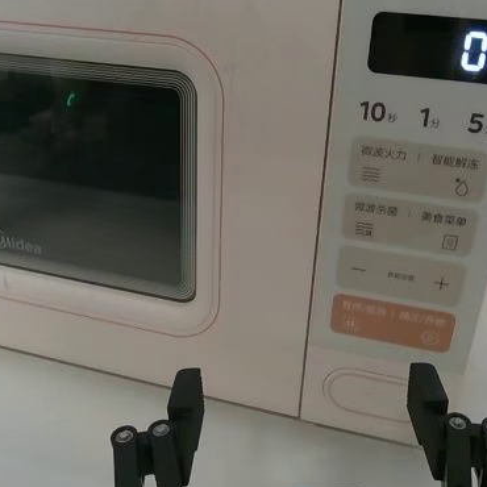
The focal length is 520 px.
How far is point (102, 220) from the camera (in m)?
0.286
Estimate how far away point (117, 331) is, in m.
0.303
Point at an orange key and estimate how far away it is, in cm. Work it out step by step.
Pixel: (394, 320)
Opposite edges: (332, 313), (452, 333)
Apparent size = √((452 − 332)² + (333 − 313)²) = 122 px
Real size ≈ 5.9 cm
Depth = focal length × real size ÷ apparent size = 520 × 5.9 ÷ 122 = 25.1 cm
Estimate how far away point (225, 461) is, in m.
0.279
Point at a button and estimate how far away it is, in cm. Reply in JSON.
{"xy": [367, 394], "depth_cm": 27.7}
